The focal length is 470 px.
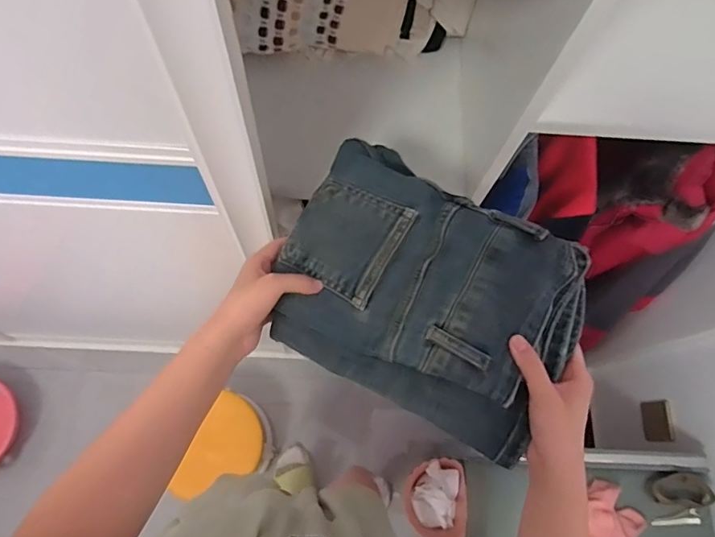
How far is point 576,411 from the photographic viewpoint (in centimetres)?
39.1

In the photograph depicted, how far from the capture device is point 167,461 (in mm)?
370

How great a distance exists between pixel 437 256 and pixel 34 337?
145.0cm

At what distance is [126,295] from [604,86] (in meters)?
1.447

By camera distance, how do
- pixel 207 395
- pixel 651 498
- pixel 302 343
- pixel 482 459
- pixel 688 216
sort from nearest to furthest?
pixel 207 395 → pixel 302 343 → pixel 688 216 → pixel 651 498 → pixel 482 459

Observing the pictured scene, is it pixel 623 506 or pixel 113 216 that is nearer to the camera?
pixel 623 506

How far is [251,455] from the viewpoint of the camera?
1.129 metres

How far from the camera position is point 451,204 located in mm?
466

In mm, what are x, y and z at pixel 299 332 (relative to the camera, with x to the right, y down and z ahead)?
(-55, 61, 442)

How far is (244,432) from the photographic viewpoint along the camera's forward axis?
114.1 cm

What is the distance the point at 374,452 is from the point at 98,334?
113.6 centimetres

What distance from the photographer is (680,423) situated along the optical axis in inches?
40.55

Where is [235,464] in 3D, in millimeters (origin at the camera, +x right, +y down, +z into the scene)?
(-296, 474, 1116)

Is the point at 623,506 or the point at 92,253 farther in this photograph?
the point at 92,253

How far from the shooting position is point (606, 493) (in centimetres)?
85.1

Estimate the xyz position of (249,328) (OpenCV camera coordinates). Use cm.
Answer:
(-9.4, 5.3, 40.7)

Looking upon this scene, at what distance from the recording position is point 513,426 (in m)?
0.416

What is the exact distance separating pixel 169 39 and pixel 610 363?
118.2 centimetres

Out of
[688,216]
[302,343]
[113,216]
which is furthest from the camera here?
[113,216]

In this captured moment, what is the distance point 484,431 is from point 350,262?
19.6 centimetres

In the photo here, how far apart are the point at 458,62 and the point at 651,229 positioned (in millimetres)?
443

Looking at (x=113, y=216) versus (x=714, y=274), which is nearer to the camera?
(x=714, y=274)

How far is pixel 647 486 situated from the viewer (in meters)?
0.870
